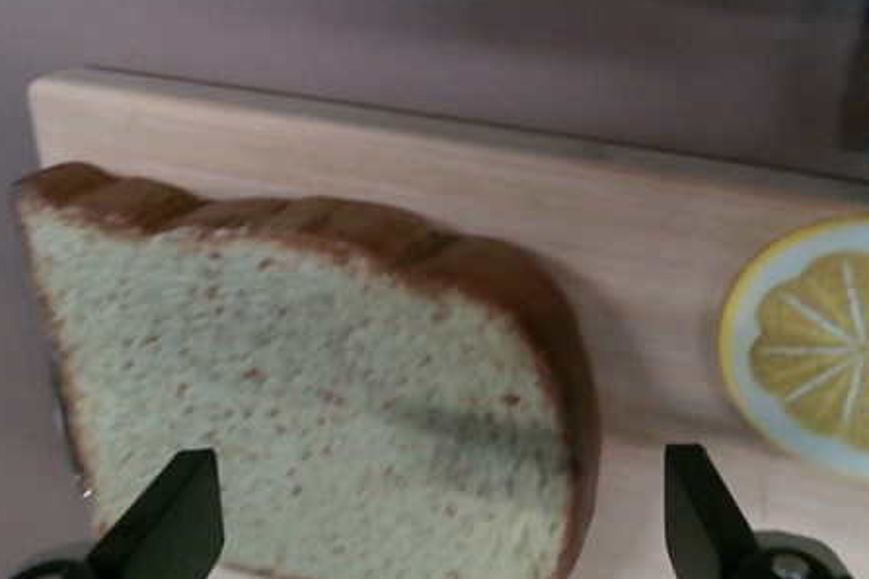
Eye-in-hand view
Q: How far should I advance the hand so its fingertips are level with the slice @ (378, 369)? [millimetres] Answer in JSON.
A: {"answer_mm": 7}
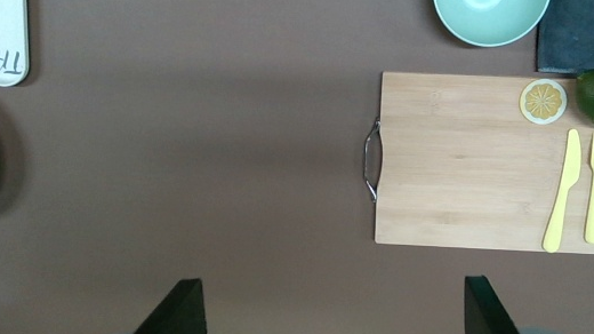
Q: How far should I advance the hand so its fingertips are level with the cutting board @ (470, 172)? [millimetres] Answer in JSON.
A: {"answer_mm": 416}
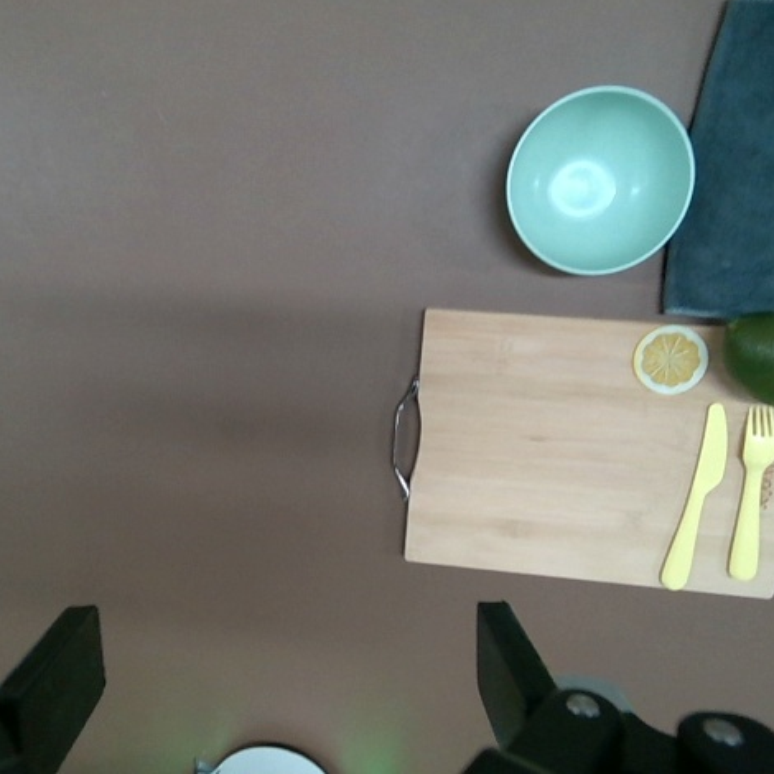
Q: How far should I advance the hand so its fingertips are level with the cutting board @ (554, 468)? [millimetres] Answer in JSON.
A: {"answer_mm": 391}
